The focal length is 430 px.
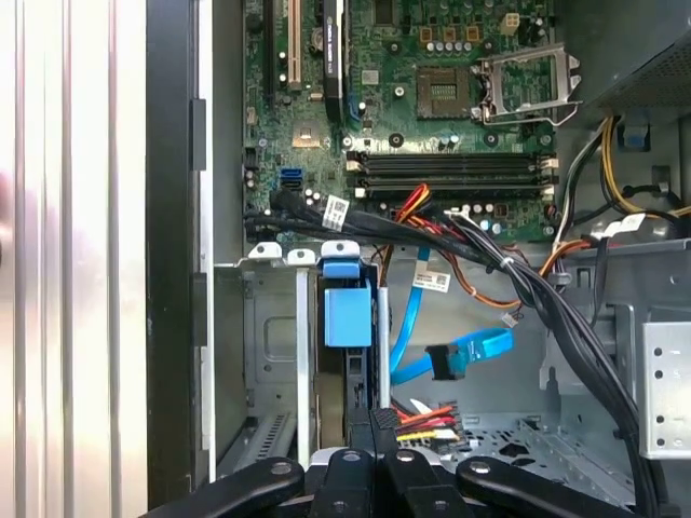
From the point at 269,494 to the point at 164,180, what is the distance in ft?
0.44

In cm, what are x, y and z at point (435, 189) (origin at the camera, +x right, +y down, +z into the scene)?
(6.6, -5.3, 30.7)

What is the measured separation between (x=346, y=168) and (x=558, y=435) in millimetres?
263

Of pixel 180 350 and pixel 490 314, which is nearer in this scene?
pixel 180 350

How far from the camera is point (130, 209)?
0.36 m

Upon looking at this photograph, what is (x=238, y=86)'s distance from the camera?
1.087ft

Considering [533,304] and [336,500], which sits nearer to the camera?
[336,500]

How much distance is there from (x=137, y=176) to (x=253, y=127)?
0.11 meters

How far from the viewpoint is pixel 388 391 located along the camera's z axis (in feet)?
0.67

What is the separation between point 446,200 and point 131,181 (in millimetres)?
260

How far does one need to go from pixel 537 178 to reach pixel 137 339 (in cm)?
34.5

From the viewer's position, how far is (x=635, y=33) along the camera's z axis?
252mm

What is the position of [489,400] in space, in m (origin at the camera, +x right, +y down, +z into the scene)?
(0.120, 0.112, 0.348)

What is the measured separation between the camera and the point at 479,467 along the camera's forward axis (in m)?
0.11

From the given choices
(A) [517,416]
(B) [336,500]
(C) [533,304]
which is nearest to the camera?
(B) [336,500]

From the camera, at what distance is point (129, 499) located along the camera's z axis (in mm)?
353

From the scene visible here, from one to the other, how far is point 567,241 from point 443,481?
29.0 cm

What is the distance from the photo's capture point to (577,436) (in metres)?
0.31

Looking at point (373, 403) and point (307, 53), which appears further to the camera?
point (307, 53)

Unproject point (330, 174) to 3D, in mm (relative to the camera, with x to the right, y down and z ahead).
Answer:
(-9, -70, 336)

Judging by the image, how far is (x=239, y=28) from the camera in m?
0.33

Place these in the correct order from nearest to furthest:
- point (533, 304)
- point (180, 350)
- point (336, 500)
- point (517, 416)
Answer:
point (336, 500) < point (180, 350) < point (533, 304) < point (517, 416)

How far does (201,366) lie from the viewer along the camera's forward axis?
185 mm
